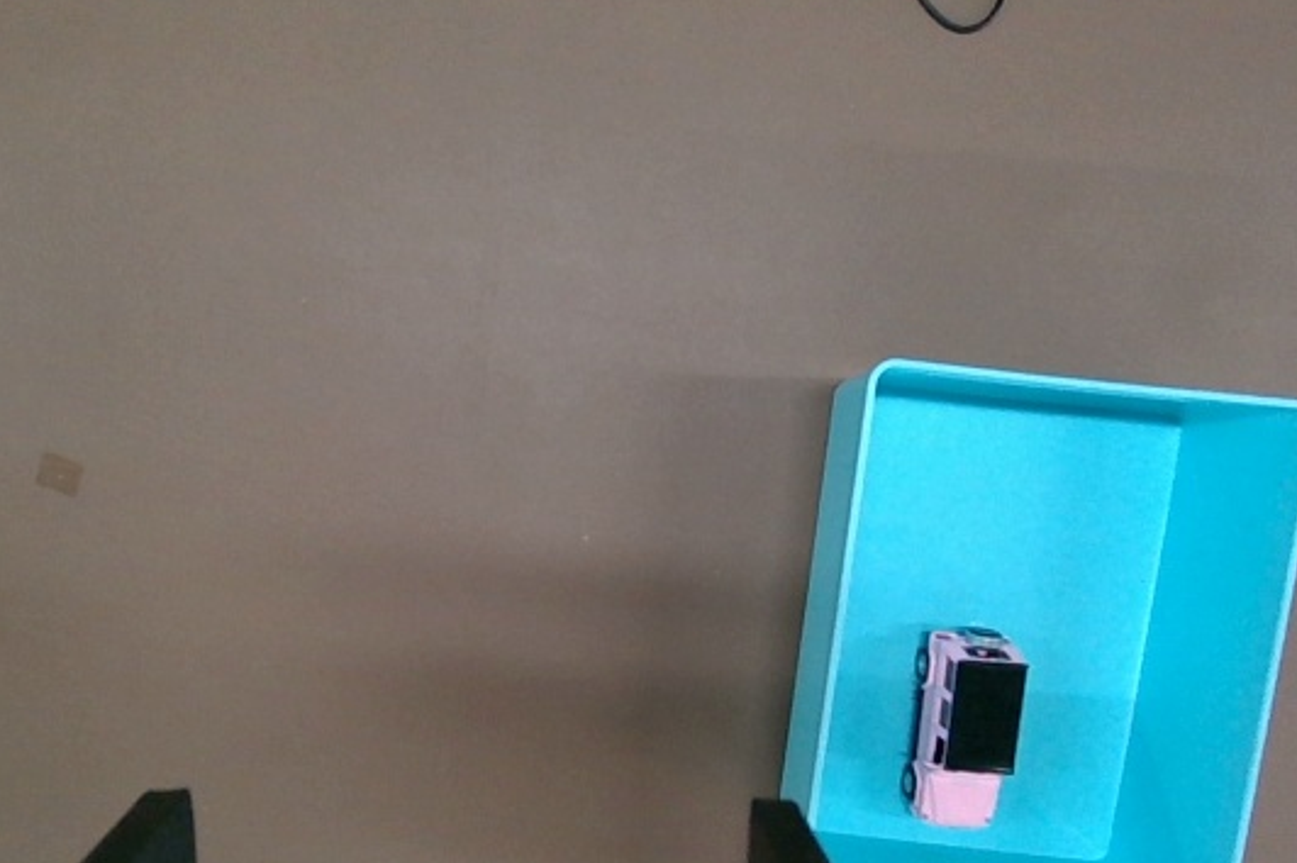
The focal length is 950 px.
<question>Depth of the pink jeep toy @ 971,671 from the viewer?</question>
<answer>~563 mm</answer>
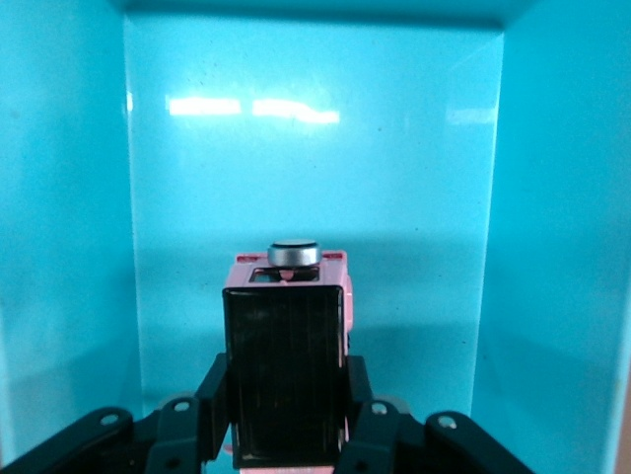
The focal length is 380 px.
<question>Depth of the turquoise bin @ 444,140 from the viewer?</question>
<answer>~232 mm</answer>
